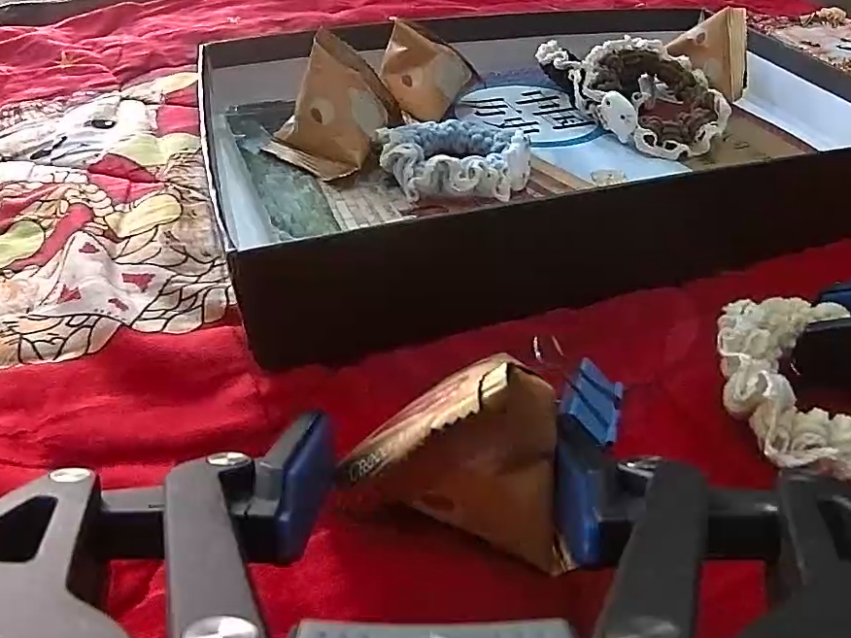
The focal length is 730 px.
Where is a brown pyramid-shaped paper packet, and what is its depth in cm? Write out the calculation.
Pixel: (425, 73)
Edges: (388, 46), (454, 100)
Size in pixels = √((454 - 388)² + (100 - 46)²) = 85 px
Physical size ≈ 4.2 cm
Distance = focal length × physical size / size in pixels = 730 × 4.2 / 85 = 36.1 cm
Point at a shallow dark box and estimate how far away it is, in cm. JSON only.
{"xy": [338, 296], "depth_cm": 19.7}
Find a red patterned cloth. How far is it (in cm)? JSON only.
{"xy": [144, 410], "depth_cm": 18.9}
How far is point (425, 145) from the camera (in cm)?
30.3
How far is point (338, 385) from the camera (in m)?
0.200
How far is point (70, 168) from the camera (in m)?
0.325
